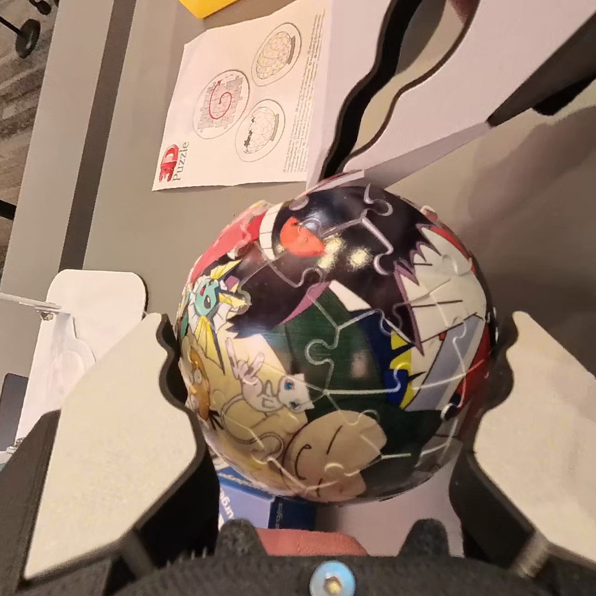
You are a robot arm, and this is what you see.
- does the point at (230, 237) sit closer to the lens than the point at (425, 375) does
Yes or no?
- No.
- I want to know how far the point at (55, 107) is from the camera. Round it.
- 53 centimetres.
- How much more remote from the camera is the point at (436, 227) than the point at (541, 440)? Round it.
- 4 centimetres.
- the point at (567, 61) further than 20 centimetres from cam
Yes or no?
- No.
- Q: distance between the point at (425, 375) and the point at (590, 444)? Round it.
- 4 centimetres.
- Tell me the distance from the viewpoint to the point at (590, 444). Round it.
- 6 centimetres.
